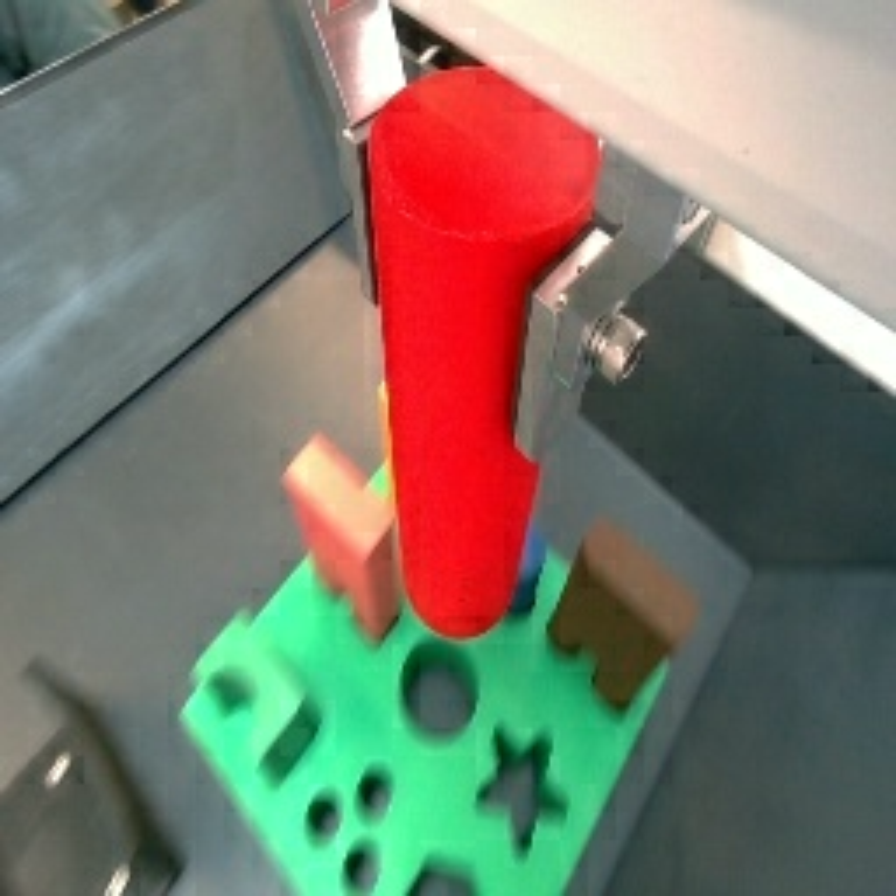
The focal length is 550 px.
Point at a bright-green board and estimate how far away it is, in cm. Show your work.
Pixel: (351, 712)
Opposite edges: (187, 724), (642, 724)
Size in the image = 642 - 187 = 455 px
True size: about 29.1 cm
Depth = focal length * true size / size in the image = 550 * 29.1 / 455 = 35.2 cm
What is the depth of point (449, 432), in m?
0.14
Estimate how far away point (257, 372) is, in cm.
53.0
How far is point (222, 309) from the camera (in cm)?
55.2
